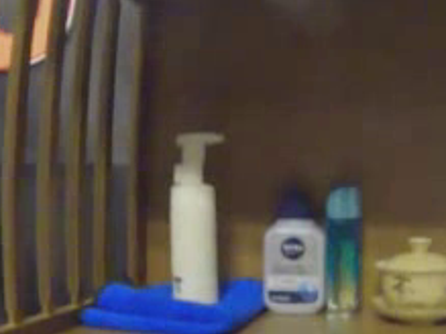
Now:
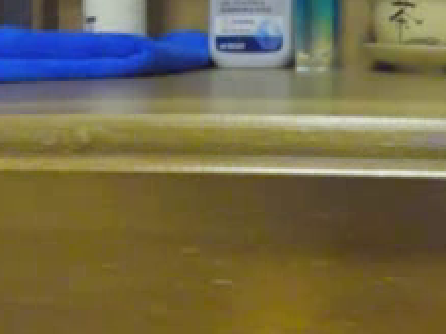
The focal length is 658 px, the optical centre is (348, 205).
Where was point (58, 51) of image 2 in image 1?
[160, 312]
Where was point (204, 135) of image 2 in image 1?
out of view
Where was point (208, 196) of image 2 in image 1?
out of view
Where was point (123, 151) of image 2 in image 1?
out of view
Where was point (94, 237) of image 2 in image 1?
out of view
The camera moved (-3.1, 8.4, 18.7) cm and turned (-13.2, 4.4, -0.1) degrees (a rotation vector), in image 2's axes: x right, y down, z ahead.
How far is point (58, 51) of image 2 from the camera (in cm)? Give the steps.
In image 1: (160, 312)
Lens distortion: too large to triangulate
Depth ≈ 35.0 cm
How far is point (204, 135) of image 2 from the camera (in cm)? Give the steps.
In image 1: out of view, so can't triangulate
Depth ≈ 15.4 cm
